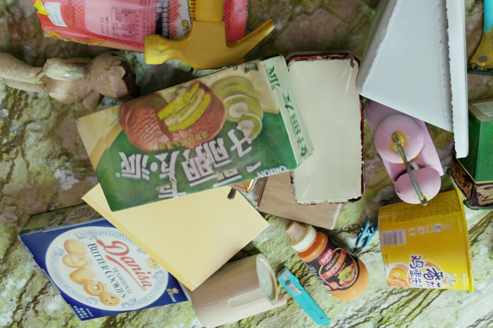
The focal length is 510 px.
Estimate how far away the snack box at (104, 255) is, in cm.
73.0
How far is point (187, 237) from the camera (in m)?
0.668
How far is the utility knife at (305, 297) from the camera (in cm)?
81.5
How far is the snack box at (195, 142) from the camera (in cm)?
55.1
